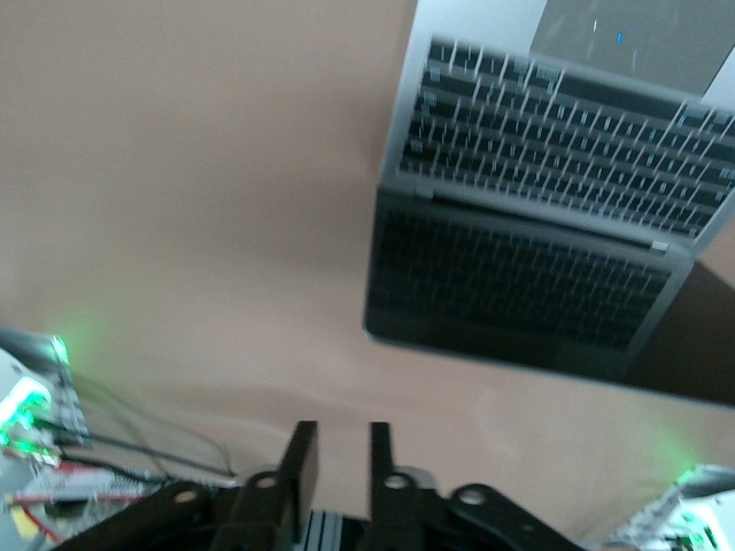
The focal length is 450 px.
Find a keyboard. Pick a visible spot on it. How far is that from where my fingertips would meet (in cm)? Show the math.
Where the fingertips would meet: pixel (343, 448), depth ≈ 16.4 cm
Keyboard: pixel (507, 125), depth ≈ 34.3 cm
Forward = object depth - fingertip depth = 34.3 - 16.4 = 17.9 cm
Right of the fingertips ≈ 11.6 cm
Down from the fingertips ≈ -18.2 cm
Total distance = √(forward² + right² + down²) = √(17.9² + 11.6² + (-18.2)²) = 28.0 cm
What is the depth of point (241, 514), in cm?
10.1
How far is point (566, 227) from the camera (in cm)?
39.4
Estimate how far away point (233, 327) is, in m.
0.485
